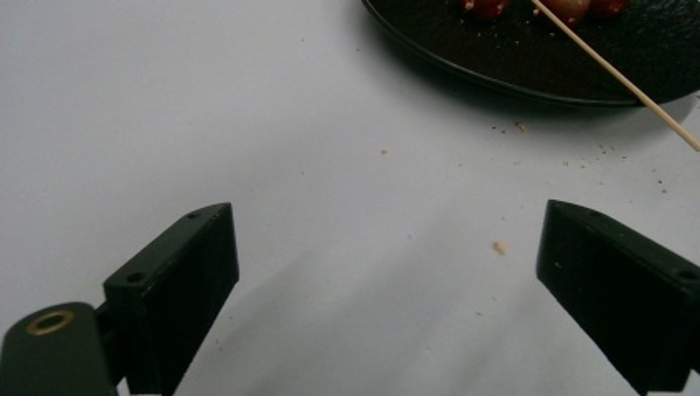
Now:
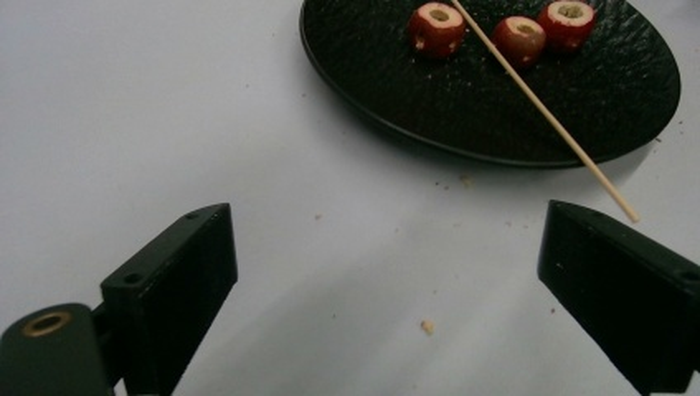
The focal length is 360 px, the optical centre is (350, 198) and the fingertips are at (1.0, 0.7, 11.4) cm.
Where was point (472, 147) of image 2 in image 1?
[533, 88]
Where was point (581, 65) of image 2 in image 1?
[622, 29]
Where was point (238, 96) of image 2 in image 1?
[295, 48]
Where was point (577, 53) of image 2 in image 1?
[617, 19]
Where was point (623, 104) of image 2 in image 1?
[669, 60]
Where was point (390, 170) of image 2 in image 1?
[447, 115]
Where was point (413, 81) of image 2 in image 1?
[464, 38]
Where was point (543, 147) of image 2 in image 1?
[599, 92]
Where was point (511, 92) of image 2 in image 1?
[557, 50]
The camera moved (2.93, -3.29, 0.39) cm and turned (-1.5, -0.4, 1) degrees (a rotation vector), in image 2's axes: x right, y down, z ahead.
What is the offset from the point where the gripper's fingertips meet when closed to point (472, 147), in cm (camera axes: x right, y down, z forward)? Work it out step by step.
Match in image 1: (533, 88)
Lens distortion: small
With the camera's turn undone = (533, 88) rotated by (1.5, 0.4, -1) degrees = (536, 74)
Disparity in y = 74 - 147 = -73 px
Pixels from centre = 74 - 198 = -124 px
Depth = (focal length * move down - pixels from centre * move ahead) / disparity = (360 * (-3.29) - (-124) * 0.39) / (-73) = (-1184.4 - (-48.36)) / (-73) = -1136.04 / (-73) = 15.6 cm
Right of the camera = (x - centre x) * depth / focal length = (472 - 350) * 15.6 / 360 = 5.3 cm
Down from the camera = (y - centre y) * depth / focal length = (147 - 198) * 15.6 / 360 = -2.2 cm
From the fingertips = (right, down, depth) - fingertips = (5.3, -2.2, 15.6) - (1.0, 0.7, 11.4) = (4.3, -2.9, 4.2) cm
Between the fingers? no
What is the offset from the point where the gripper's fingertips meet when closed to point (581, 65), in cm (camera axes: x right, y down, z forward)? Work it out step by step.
Match in image 1: (622, 29)
Lens distortion: small
With the camera's turn undone = (622, 29) rotated by (1.5, 0.4, -1) degrees = (626, 12)
Disparity in y = 12 - 65 = -53 px
Pixels from centre = 12 - 198 = -186 px
Depth = (focal length * move down - pixels from centre * move ahead) / disparity = (360 * (-3.29) - (-186) * 0.39) / (-53) = (-1184.4 - (-72.54)) / (-53) = -1111.86 / (-53) = 21.0 cm
Right of the camera ~ 13.7 cm
Down from the camera ~ -7.8 cm
From the fingertips = (right, down, depth) - fingertips = (13.7, -7.8, 21.0) - (1.0, 0.7, 11.4) = (12.7, -8.5, 9.6) cm
Between the fingers? no
